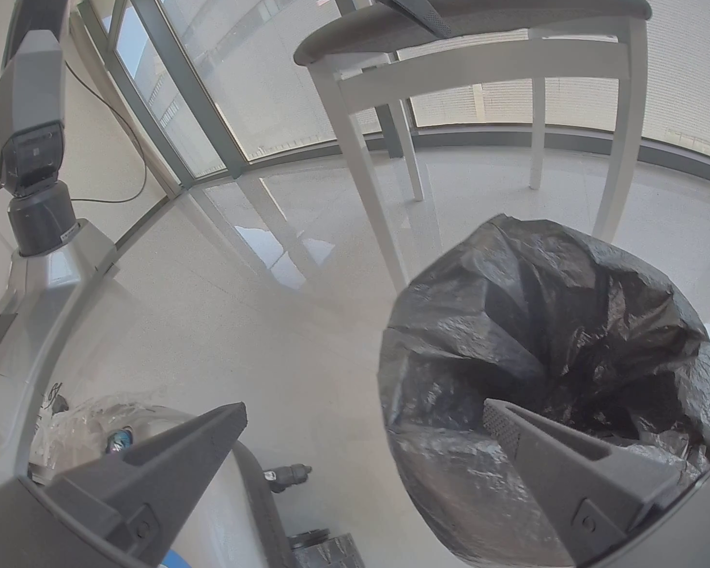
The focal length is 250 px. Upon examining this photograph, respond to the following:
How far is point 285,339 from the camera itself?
0.548 meters

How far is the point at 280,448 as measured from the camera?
15.15 inches

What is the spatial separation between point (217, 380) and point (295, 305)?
0.877 feet

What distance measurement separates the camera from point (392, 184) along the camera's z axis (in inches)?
32.14

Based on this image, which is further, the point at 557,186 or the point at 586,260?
the point at 557,186

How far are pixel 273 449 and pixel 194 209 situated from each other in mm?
1863

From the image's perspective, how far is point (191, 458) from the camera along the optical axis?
0.053 m

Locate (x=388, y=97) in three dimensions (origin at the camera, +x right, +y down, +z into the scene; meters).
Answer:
(0.033, -0.193, 0.220)

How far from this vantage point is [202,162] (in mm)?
2104

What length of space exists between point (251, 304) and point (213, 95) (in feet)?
5.587

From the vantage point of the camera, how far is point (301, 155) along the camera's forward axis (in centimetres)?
135.8

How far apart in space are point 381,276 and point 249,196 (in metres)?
1.096

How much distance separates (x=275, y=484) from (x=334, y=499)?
112mm

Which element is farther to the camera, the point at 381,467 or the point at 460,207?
the point at 460,207

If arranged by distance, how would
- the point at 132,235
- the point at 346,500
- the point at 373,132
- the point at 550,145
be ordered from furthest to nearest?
the point at 132,235, the point at 373,132, the point at 550,145, the point at 346,500

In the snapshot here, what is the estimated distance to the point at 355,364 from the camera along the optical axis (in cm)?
44.6

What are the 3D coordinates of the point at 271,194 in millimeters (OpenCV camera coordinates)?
(-424, -451, 1189)

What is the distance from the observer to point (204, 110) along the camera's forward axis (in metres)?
1.404

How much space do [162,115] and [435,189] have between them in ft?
9.303

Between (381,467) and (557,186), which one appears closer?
(381,467)

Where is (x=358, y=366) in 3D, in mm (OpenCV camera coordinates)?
(5, 149, 441)

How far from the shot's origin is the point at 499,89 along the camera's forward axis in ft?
2.165

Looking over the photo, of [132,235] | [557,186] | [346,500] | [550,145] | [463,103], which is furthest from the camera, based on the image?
[132,235]
